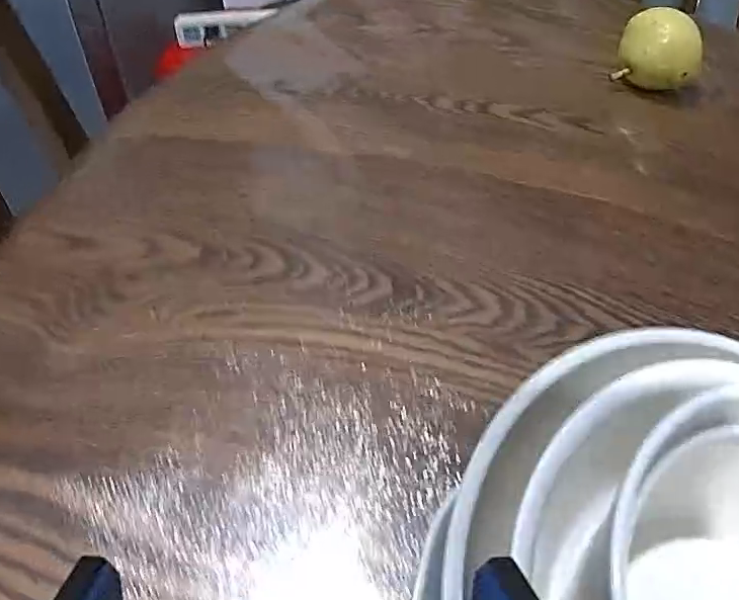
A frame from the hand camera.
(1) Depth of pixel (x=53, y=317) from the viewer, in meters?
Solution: roughly 0.248m
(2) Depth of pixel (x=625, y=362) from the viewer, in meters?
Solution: roughly 0.148m
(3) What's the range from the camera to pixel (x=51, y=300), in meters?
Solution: roughly 0.254m
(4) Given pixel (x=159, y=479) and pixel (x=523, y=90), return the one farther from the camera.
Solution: pixel (x=523, y=90)
